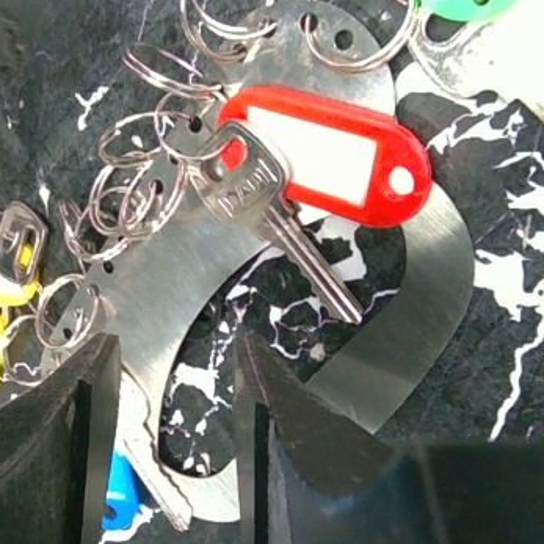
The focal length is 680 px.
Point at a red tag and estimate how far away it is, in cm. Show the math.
Position in the image: (356, 157)
Endpoints: (218, 116), (430, 188)
Apparent span = sqrt((430 - 218)**2 + (188 - 116)**2) = 224 px
Real span ~ 4.9 cm
Distance = focal length * real span / apparent span = 680 * 4.9 / 224 = 14.9 cm
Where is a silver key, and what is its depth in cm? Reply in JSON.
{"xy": [504, 57], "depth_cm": 12.3}
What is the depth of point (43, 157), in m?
0.204
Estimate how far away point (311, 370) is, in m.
0.165
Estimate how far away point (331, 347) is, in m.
0.160
